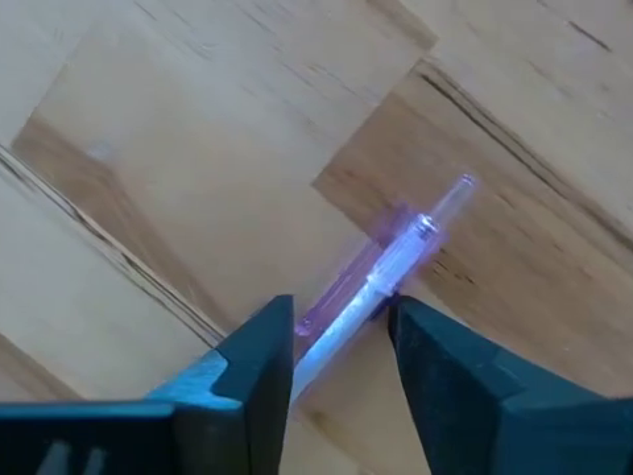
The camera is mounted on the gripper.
From the camera's perspective on the wrist, up or down to point at the pale violet pen?
up
